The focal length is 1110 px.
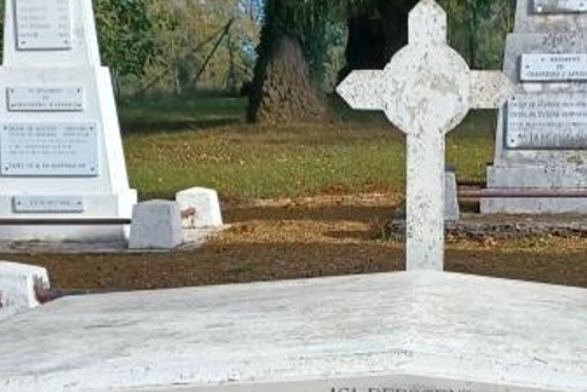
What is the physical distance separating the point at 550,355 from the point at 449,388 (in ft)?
1.02

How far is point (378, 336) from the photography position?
2931mm

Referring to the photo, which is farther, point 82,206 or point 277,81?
point 277,81

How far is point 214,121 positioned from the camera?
23633mm

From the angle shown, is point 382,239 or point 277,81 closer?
point 382,239

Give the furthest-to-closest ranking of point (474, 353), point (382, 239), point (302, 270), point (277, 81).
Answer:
point (277, 81), point (382, 239), point (302, 270), point (474, 353)

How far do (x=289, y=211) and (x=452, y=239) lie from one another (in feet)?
8.18

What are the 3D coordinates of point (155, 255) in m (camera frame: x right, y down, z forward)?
(-1.13, 0.49, 9.25)

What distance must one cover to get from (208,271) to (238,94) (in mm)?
31471

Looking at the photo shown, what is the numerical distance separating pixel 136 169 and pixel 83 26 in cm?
592

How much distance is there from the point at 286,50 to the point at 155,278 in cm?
1379

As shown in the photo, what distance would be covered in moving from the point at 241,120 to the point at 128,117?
4567 millimetres

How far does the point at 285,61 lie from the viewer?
21567 millimetres

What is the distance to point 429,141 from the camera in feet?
14.8

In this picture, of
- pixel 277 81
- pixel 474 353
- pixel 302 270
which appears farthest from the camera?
pixel 277 81

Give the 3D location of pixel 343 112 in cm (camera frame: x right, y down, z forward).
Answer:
(114, -191, 2517)

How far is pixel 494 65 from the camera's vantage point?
40.4 metres

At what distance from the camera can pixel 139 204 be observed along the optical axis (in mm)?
9656

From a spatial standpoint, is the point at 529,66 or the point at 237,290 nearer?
the point at 237,290

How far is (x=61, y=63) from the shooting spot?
10201mm

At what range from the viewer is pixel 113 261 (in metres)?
9.08

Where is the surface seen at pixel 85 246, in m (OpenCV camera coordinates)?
(-1.80, 0.43, 9.84)

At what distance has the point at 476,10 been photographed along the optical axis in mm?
20152
